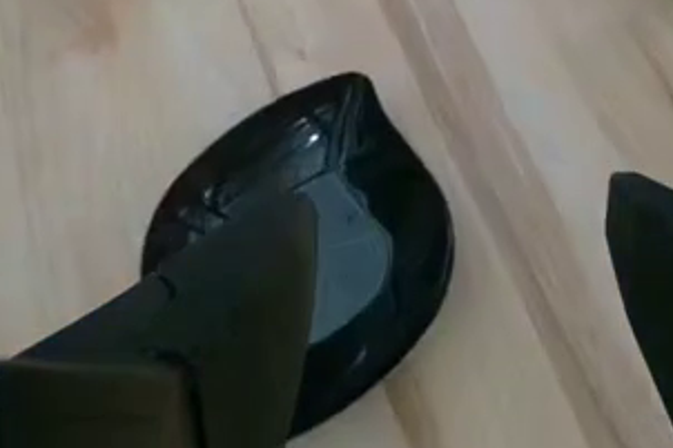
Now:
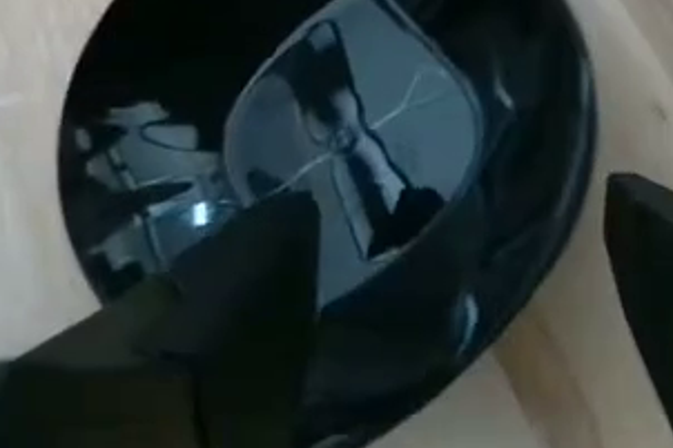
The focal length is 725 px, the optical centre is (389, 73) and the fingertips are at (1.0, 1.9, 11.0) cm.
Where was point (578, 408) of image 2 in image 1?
[430, 428]
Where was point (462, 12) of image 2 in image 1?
[387, 196]
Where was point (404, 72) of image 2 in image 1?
[352, 224]
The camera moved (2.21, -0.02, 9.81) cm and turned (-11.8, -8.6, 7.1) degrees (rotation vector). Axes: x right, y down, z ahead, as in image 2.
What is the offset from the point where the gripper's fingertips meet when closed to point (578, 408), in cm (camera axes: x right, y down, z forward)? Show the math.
In image 1: (430, 428)
Lens distortion: small
Without the rotation = (430, 428) rotated by (11.8, 8.6, -7.1) degrees = (567, 250)
Parallax in y = 250 − 408 = -158 px
Pixels from centre = 250 − 73 = 177 px
Depth = (focal length × move down − pixels from centre × move ahead) / parallax = (725 × (-0.02) − 177 × 9.81) / (-158) = (-14.5 − 1736.37) / (-158) = -1750.87 / (-158) = 11.1 cm
Right of the camera = (x − centre x) × depth / focal length = (578 − 389) × 11.1 / 725 = 2.9 cm
Down from the camera = (y − centre y) × depth / focal length = (408 − 73) × 11.1 / 725 = 5.1 cm
From the fingertips = (right, down, depth) − fingertips = (2.9, 5.1, 11.1) − (1.0, 1.9, 11.0) = (1.9, 3.2, 0.1) cm
If I closed now, would that point be between the fingertips? no
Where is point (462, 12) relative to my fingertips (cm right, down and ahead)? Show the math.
In image 1: (387, 196)
Lens distortion: small
Without the rotation = (387, 196) rotated by (11.8, 8.6, -7.1) degrees = (502, 39)
Parallax in x = 502 − 462 = 40 px
Pixels from centre = 502 − 389 = 113 px
Depth = (focal length × move right − pixels from centre × move ahead) / parallax = (725 × 2.21 − 113 × 9.81) / 40 = (1602.25 − 1108.53) / 40 = 493.72 / 40 = 12.3 cm
Right of the camera = (x − centre x) × depth / focal length = (462 − 389) × 12.3 / 725 = 1.2 cm
Down from the camera = (y − centre y) × depth / focal length = (12 − 73) × 12.3 / 725 = -1.0 cm
From the fingertips = (right, down, depth) − fingertips = (1.2, -1.0, 12.3) − (1.0, 1.9, 11.0) = (0.2, -2.9, 1.3) cm
If I closed now, would that point be between the fingertips? no
